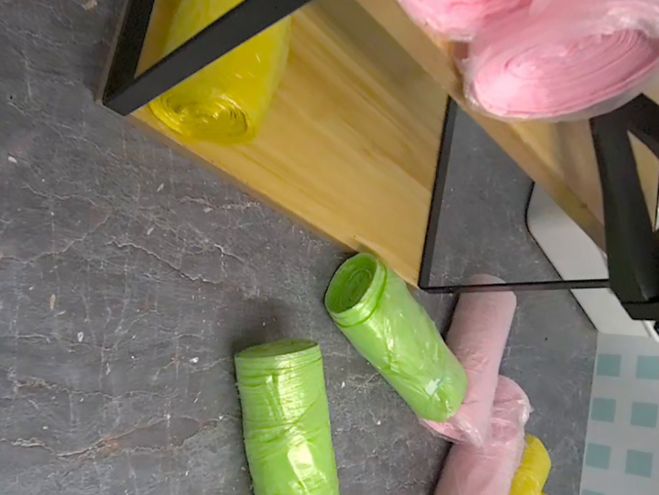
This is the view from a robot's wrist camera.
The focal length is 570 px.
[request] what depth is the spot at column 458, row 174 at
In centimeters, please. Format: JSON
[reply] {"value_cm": 54.8}
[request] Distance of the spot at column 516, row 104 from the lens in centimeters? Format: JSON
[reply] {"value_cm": 22.5}
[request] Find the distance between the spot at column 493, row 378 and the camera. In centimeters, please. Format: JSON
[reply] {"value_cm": 47.9}
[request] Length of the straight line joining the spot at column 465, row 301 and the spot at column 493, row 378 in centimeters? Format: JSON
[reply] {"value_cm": 7.0}
